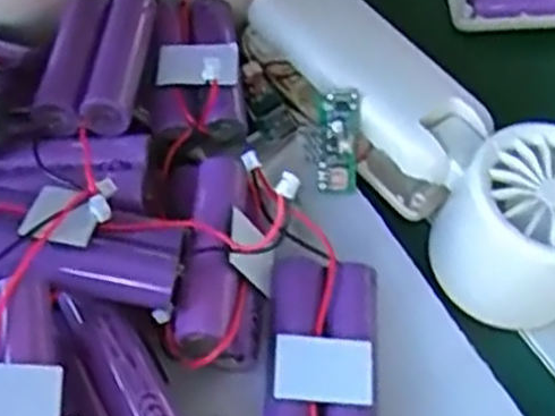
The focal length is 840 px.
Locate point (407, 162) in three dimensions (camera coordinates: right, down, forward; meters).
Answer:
(0.047, -0.017, 0.309)

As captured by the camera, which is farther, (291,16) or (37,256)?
(291,16)

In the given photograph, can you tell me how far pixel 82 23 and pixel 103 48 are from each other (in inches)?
0.69

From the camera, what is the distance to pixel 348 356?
0.27 m

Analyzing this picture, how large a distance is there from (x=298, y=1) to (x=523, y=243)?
0.14 meters

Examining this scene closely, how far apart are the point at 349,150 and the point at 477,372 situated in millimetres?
91

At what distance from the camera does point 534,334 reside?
1.031ft

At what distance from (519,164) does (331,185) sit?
0.07 metres

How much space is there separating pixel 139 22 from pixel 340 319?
0.453ft

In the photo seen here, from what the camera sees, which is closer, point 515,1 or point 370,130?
point 370,130

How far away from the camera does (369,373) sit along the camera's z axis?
27.1cm

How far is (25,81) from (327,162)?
0.383 ft

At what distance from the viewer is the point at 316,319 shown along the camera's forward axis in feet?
0.91

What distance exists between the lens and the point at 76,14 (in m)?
0.32

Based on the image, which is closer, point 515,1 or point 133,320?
point 133,320

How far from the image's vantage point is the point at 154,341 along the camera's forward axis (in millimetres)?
279

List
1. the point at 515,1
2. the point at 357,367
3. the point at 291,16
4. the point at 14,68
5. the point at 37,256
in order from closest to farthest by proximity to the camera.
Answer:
1. the point at 37,256
2. the point at 357,367
3. the point at 14,68
4. the point at 291,16
5. the point at 515,1

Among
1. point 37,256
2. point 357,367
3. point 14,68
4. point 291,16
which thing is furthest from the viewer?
point 291,16

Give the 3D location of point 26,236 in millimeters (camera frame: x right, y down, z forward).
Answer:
(-75, 8, 247)

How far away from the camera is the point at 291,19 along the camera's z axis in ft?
1.12

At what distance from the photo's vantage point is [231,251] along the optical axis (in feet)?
0.88

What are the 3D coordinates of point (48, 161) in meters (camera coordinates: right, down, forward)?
(-0.081, -0.016, 0.293)

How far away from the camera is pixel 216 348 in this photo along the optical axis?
260mm
